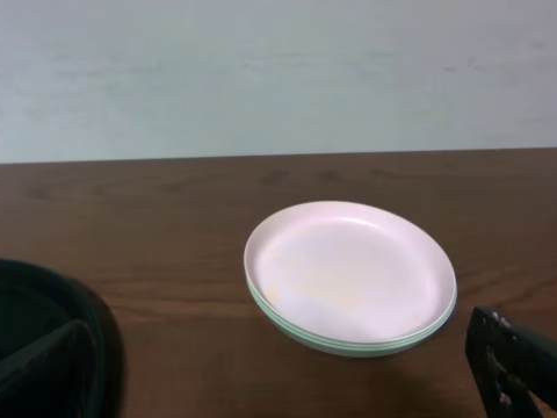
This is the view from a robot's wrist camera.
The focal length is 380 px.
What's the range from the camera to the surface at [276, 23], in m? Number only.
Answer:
0.515
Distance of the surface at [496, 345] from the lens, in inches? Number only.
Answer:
3.3
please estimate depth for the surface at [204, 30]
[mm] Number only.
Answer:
514
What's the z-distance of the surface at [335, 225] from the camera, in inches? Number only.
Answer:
15.8
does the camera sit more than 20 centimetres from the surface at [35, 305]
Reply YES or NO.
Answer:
YES
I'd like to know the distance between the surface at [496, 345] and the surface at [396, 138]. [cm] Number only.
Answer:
56.3
